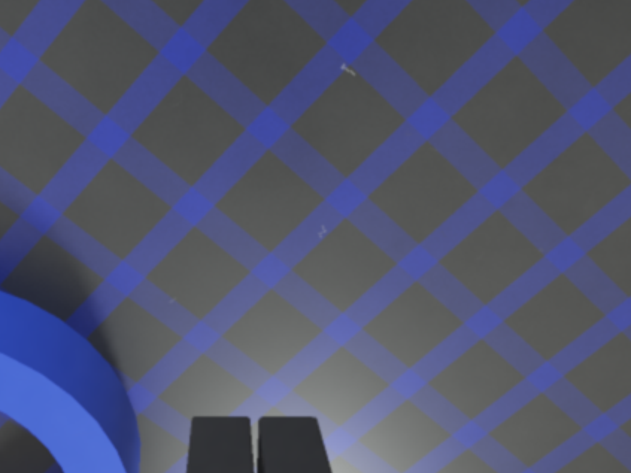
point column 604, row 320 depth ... 20.0 centimetres
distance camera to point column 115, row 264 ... 17.3 centimetres
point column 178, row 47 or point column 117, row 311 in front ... Point column 178, row 47
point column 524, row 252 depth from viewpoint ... 18.8 centimetres
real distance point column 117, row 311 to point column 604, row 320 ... 12.5 centimetres
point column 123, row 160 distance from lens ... 16.3 centimetres
